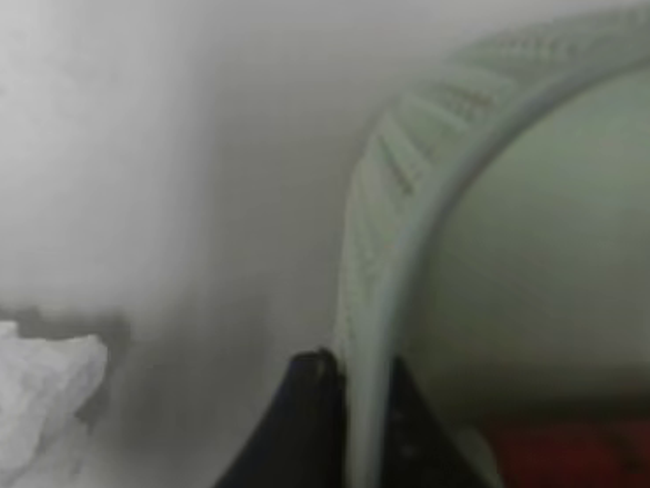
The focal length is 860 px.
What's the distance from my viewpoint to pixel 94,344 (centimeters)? approx. 17.5 centimeters
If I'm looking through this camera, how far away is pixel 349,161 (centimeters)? approx. 19.5 centimeters
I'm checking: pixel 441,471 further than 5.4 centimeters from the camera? yes
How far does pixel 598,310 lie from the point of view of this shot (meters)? approx. 0.181 meters
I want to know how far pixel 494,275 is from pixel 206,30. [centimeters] approx. 8.0 centimeters
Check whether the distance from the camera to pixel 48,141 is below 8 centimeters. no
